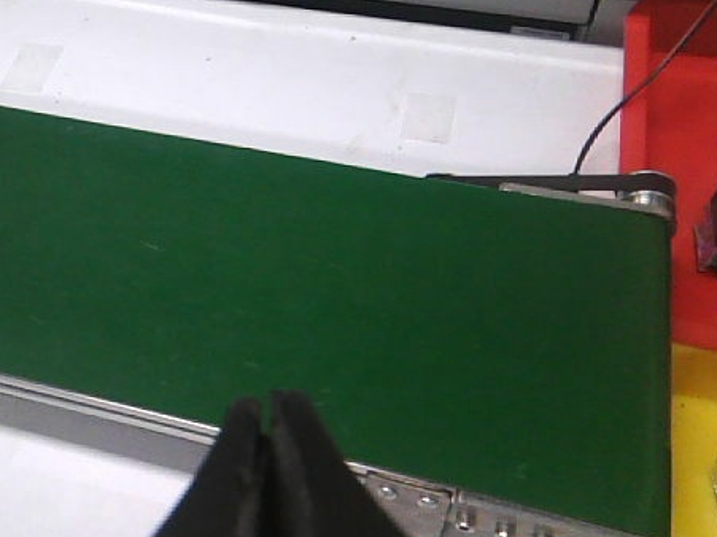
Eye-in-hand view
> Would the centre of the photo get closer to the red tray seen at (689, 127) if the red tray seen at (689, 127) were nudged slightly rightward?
No
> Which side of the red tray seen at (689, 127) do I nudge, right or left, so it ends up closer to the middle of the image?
Right
